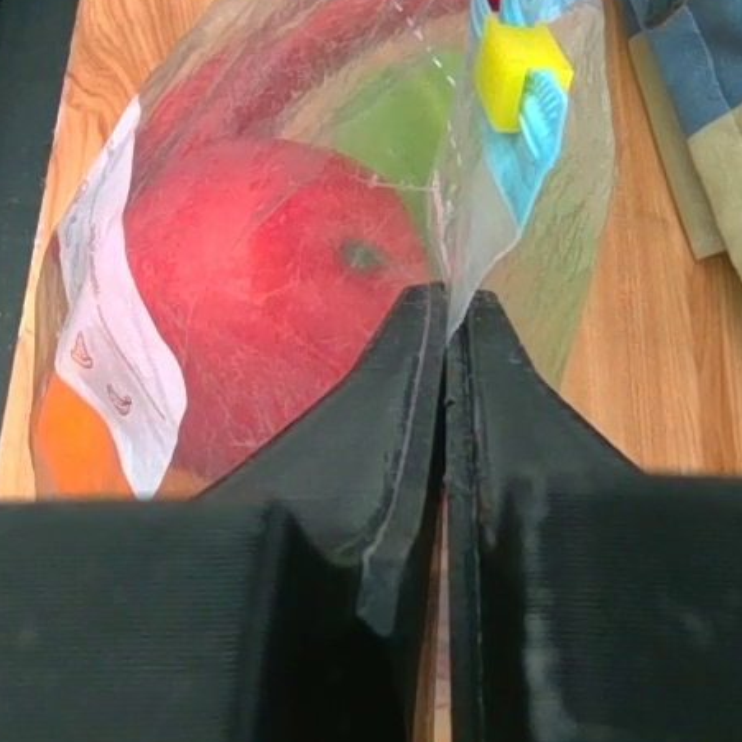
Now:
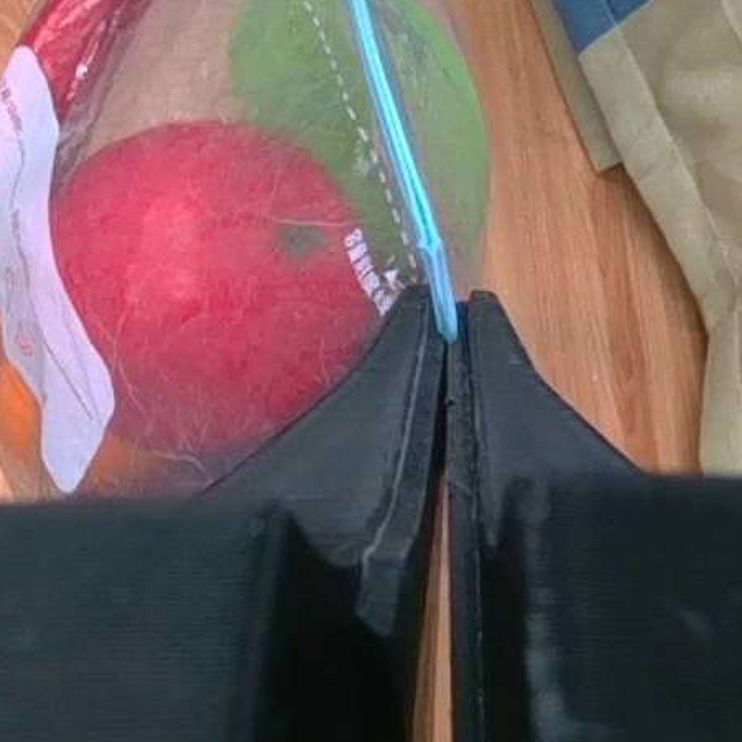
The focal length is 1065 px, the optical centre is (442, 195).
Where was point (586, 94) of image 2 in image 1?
[692, 179]
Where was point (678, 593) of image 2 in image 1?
on the gripper
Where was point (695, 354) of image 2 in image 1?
out of view
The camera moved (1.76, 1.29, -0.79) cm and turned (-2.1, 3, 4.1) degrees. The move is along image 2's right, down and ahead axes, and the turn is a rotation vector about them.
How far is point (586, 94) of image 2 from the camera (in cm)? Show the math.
Same point in image 1: (692, 179)
Lens distortion: small
Corrected for the turn = (692, 179) rotated by (2.1, -3, -4.1) degrees = (631, 125)
Parallax in x = 631 - 586 = 45 px
Pixels from centre = 631 - 442 = 189 px
Depth = (focal length * move right - pixels from centre * move ahead) / parallax = (1065 * 1.76 - 189 * (-0.79)) / 45 = (1874.4 - (-149.31)) / 45 = 2023.71 / 45 = 45.0 cm
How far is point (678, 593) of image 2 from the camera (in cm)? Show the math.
Same point in image 1: it moves with the camera, so can't triangulate
Depth by eye ~ 3.2 cm
